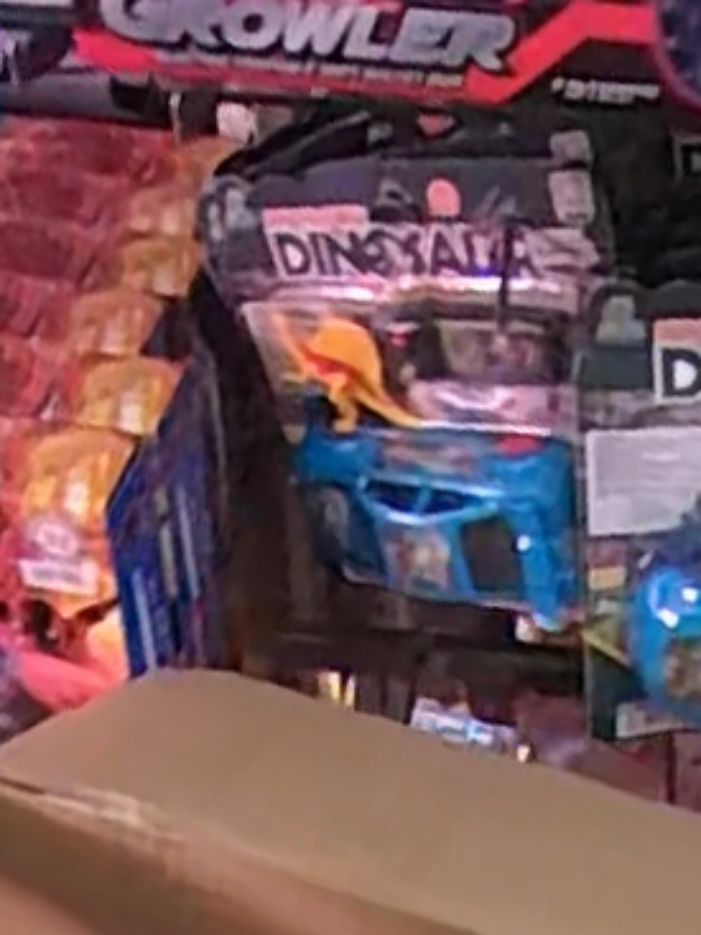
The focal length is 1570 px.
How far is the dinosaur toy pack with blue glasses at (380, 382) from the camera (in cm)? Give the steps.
Opposite edges: (458, 131), (462, 605)
Actual span: about 21.3 cm
Span in the image = sqrt((462 - 458)^2 + (605 - 131)^2) = 474 px
Distance = focal length * actual span / span in the image = 1570 * 21.3 / 474 = 70.6 cm
